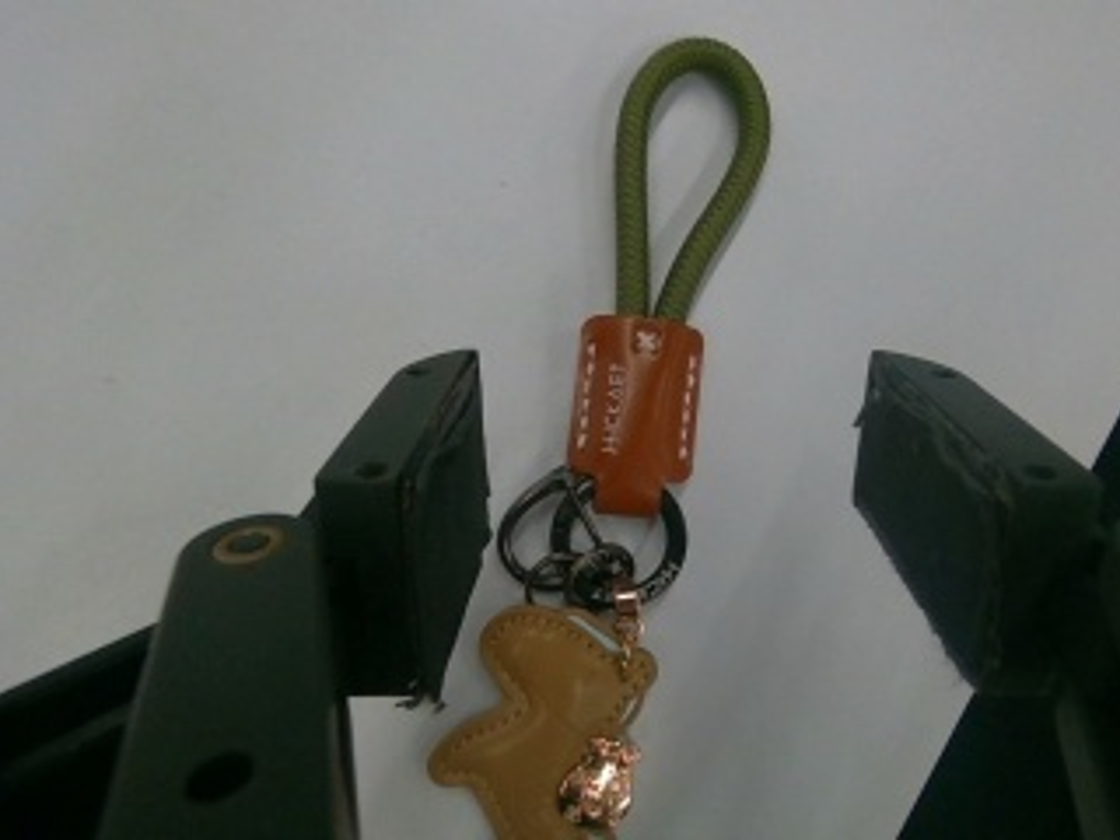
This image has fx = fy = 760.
> If this photo were flipped upside down, would the tag at <638, 369> appear below the keychain at <547, 757>?
yes
> If a gradient fades the image to black at its bottom edge, which of the keychain at <547, 757> or the tag at <638, 369> would be dimmed more?
the keychain
